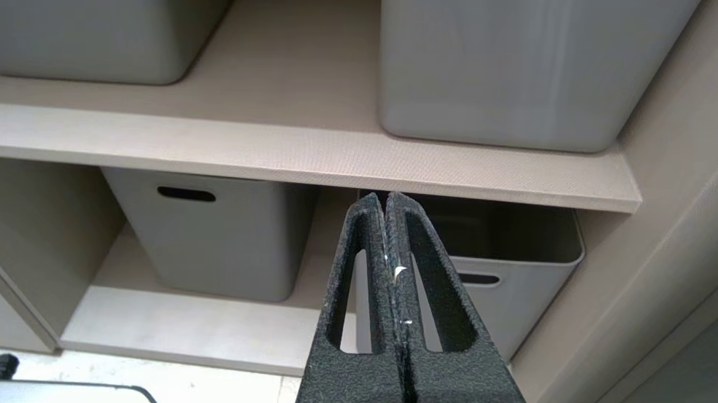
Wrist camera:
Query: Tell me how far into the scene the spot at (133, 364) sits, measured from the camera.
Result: 730 millimeters
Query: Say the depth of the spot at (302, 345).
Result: 742 millimeters
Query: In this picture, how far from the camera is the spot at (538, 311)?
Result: 567 millimeters
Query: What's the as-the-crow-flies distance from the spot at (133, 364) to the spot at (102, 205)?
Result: 266 millimeters
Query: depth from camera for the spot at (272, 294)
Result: 754 millimeters
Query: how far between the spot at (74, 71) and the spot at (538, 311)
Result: 583 millimeters
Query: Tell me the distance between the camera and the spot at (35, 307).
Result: 636 millimeters
